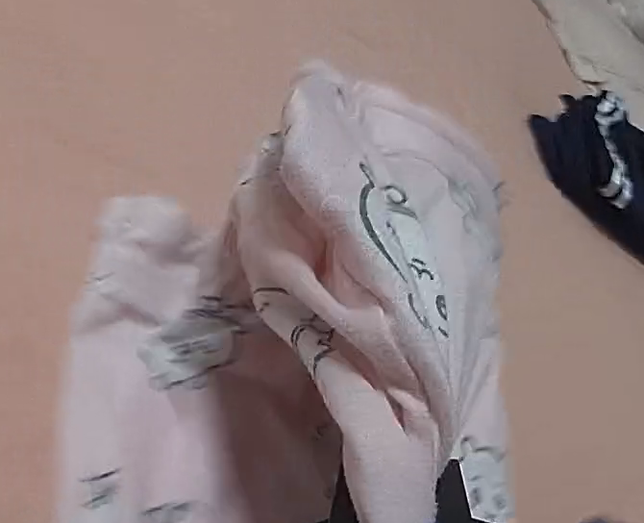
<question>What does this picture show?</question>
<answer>A gripper holds up a piece of light pink fabric with dark line drawings above a peach-coloured surface, with dark and beige cloth items off to the right.</answer>
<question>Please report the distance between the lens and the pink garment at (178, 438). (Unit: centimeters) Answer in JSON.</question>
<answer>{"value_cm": 16.5}</answer>
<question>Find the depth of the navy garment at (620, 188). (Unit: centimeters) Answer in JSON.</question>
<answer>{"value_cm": 44.9}</answer>
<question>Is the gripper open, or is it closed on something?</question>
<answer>Closed on the fabric</answer>
